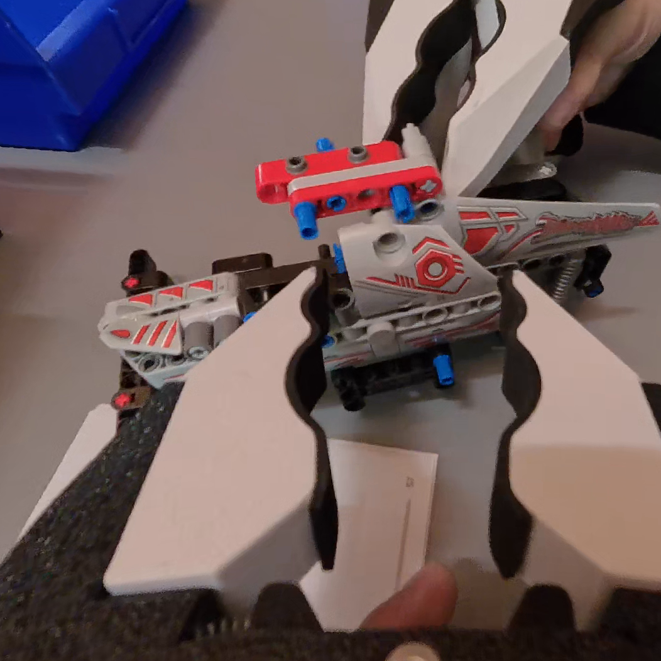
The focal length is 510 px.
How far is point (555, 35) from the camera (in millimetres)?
138

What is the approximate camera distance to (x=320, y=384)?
0.109 m

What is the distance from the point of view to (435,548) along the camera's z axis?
0.525 feet

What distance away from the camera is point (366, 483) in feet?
0.575

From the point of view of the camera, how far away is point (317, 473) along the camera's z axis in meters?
0.077

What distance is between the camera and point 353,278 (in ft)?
0.441

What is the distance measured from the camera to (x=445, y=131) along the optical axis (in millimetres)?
180

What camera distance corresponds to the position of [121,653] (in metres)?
0.060

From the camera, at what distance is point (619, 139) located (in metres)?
0.269
